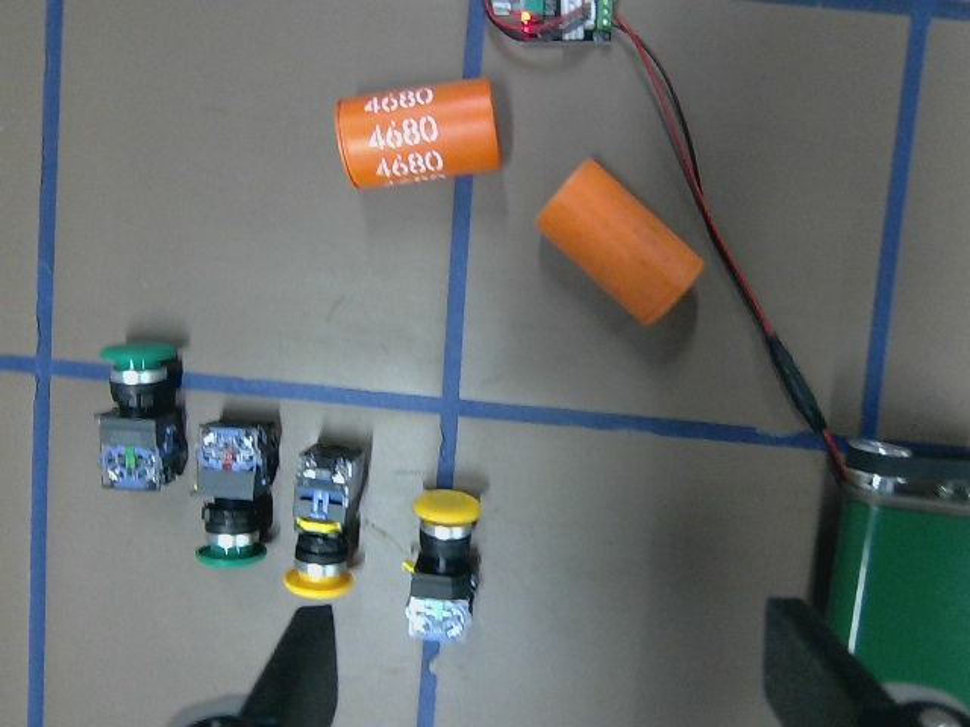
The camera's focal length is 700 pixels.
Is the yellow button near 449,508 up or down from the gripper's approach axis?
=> It's down in the gripper's frame.
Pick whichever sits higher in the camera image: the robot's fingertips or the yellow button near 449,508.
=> The yellow button near 449,508 is higher in the camera image.
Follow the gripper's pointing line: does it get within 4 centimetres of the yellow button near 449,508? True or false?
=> False
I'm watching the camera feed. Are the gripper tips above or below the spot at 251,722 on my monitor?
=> The gripper tips appear above the spot at 251,722 in the camera image.
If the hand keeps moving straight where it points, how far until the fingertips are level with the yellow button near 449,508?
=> 21.7 centimetres along the approach axis.
